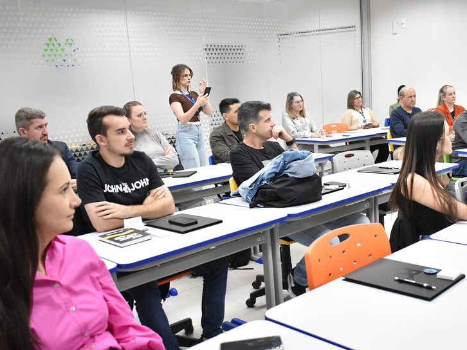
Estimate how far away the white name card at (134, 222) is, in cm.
241.2
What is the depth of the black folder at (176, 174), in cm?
389.6
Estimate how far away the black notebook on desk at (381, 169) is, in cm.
376.2
